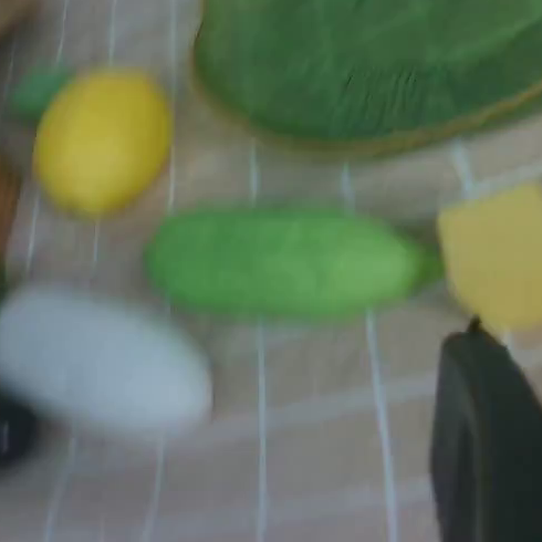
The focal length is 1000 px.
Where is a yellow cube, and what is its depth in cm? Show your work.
Location: (511, 257)
Opposite edges: (493, 194), (534, 327)
Span in the image = sqrt((534 - 493)**2 + (327 - 194)**2) = 139 px
Real span ~ 4.6 cm
Distance from the camera = focal length * real span / span in the image = 1000 * 4.6 / 139 = 33.1 cm
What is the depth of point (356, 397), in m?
0.360
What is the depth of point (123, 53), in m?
0.564
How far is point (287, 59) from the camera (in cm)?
45.9
